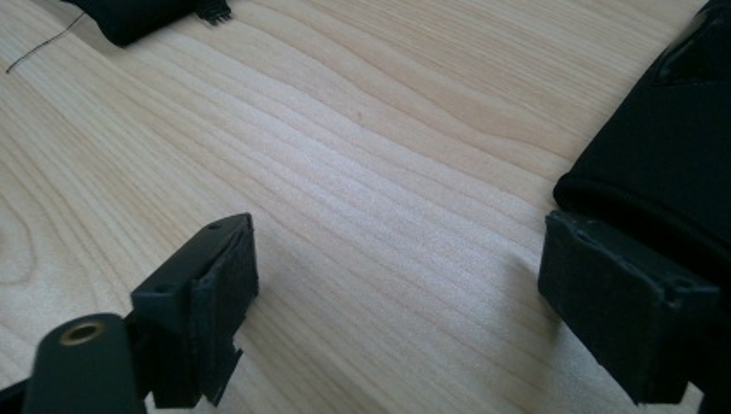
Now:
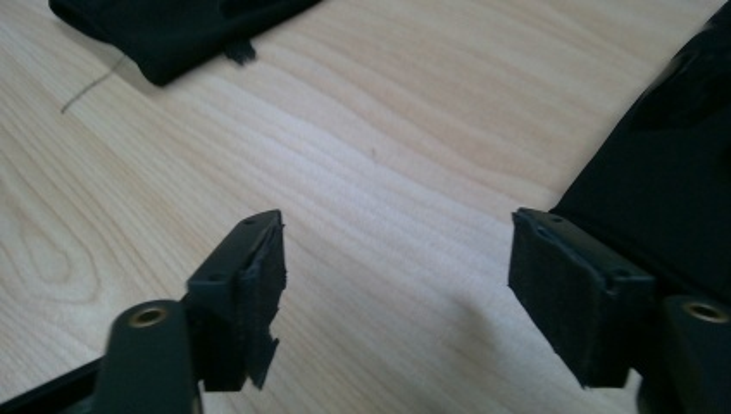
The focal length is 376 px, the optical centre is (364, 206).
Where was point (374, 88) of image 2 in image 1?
[362, 49]
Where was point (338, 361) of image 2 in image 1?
[314, 350]
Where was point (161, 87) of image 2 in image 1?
[122, 46]
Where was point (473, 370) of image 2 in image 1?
[473, 360]
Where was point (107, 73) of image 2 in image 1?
[62, 31]
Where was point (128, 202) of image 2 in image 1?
[77, 170]
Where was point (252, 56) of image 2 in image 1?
[226, 15]
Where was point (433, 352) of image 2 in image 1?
[426, 340]
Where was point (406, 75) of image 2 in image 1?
[397, 35]
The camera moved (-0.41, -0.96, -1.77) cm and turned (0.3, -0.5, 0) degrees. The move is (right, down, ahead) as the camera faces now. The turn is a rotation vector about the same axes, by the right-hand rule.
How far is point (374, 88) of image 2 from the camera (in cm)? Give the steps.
Match in image 1: (362, 49)
Lens distortion: small
Corrected for the turn = (362, 49) rotated by (-0.3, 0.5, 0) degrees = (365, 51)
Disparity in y = 51 − 88 = -37 px
Pixels from centre = 51 − 206 = -155 px
Depth = (focal length × move down − pixels from centre × move ahead) ÷ disparity = (376 × (-0.96) − (-155) × (-1.77)) ÷ (-37) = (-360.96 − 274.35) ÷ (-37) = -635.31 ÷ (-37) = 17.2 cm
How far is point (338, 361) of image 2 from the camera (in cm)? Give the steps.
Match in image 1: (314, 350)
Lens distortion: small
Corrected for the turn = (314, 350) rotated by (-0.3, 0.5, 0) degrees = (317, 352)
Disparity in x = 317 − 338 = -21 px
Pixels from centre = 317 − 364 = -47 px
Depth = (focal length × move right − pixels from centre × move ahead) ÷ disparity = (376 × (-0.41) − (-47) × (-1.77)) ÷ (-21) = (-154.16 − 83.19) ÷ (-21) = -237.35 ÷ (-21) = 11.3 cm
